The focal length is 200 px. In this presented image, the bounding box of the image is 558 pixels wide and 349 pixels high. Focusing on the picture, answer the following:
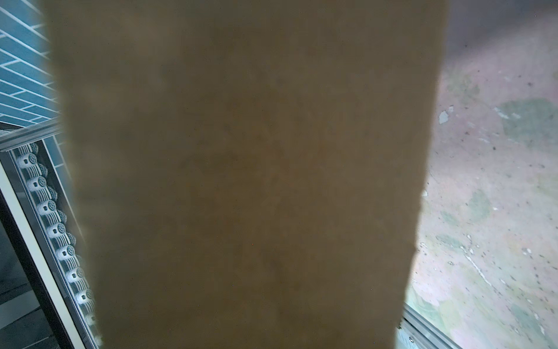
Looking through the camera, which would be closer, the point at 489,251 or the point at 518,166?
the point at 518,166

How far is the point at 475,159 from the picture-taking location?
0.580 ft

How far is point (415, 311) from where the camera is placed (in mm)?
352

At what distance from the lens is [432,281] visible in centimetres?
28.3

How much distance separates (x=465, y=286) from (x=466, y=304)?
2.7 cm

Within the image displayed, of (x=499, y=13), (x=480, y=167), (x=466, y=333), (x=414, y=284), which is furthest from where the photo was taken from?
(x=414, y=284)

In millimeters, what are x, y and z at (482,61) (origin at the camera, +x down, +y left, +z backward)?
(-82, -157, -152)

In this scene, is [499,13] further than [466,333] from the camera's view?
No

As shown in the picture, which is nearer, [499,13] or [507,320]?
[499,13]

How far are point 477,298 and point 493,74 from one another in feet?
0.750

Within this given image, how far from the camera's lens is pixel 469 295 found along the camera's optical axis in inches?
8.94

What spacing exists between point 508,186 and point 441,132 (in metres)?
0.069

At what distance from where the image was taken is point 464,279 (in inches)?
8.98

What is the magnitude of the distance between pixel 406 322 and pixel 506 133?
16.35 inches

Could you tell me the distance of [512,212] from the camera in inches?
6.35

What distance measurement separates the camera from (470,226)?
0.201 m

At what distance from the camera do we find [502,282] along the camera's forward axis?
0.610 ft

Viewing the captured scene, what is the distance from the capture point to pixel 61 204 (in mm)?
707

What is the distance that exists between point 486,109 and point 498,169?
1.92 inches

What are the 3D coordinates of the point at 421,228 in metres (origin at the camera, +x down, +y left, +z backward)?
(0.071, -0.200, -0.271)

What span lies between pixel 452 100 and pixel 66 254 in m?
1.075

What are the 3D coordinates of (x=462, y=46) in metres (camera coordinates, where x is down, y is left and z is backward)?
(-0.097, -0.149, -0.162)

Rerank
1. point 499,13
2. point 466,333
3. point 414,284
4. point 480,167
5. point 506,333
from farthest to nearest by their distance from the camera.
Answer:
point 414,284
point 466,333
point 506,333
point 480,167
point 499,13
